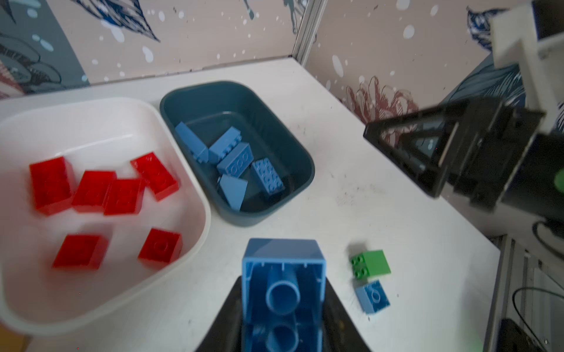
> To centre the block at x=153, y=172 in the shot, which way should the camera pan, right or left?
left
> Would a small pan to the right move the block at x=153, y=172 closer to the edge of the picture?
yes
